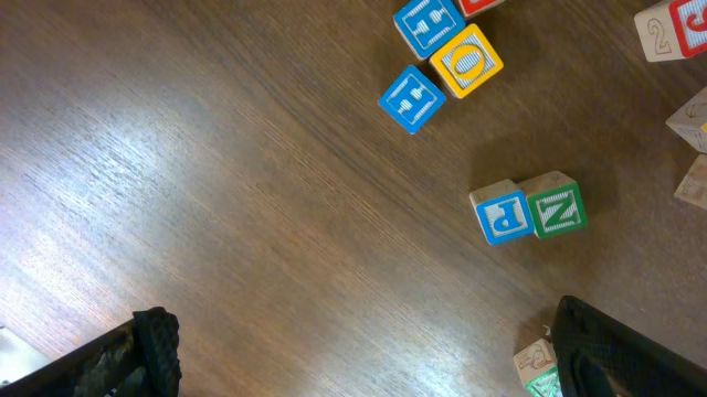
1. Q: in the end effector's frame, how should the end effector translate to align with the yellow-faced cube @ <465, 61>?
Right: 64 mm, up: 53 mm.
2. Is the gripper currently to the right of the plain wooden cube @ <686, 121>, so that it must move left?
Nope.
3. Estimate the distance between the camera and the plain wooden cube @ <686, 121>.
Around 206 mm.
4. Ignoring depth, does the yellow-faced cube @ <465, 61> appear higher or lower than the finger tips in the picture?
Higher.
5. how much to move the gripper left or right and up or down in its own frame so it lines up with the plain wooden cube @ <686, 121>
Right: 193 mm, up: 22 mm.
